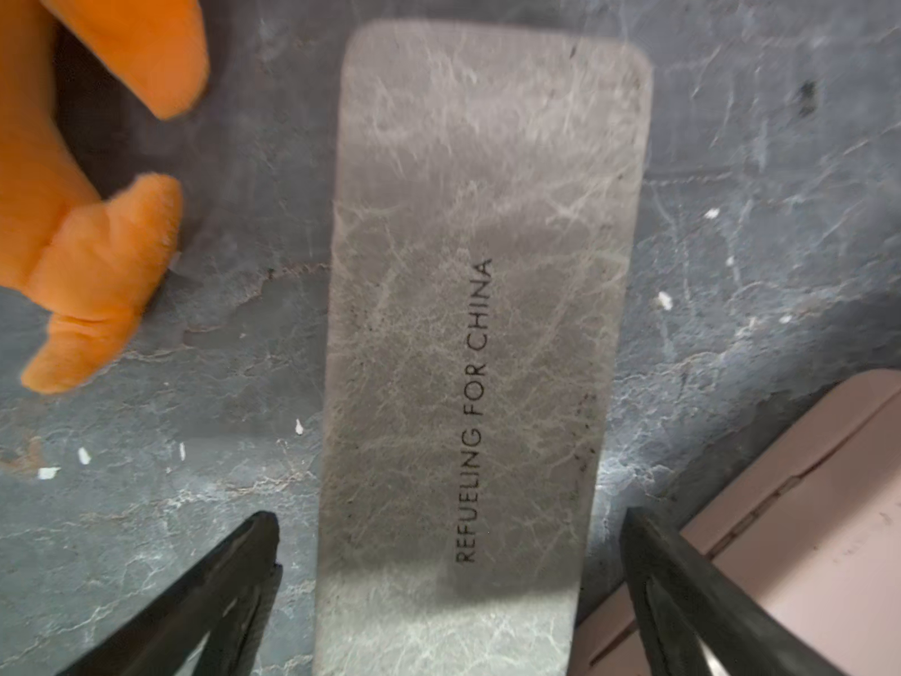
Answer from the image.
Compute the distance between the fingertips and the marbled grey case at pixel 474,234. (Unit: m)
0.070 m

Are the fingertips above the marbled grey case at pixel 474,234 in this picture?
no

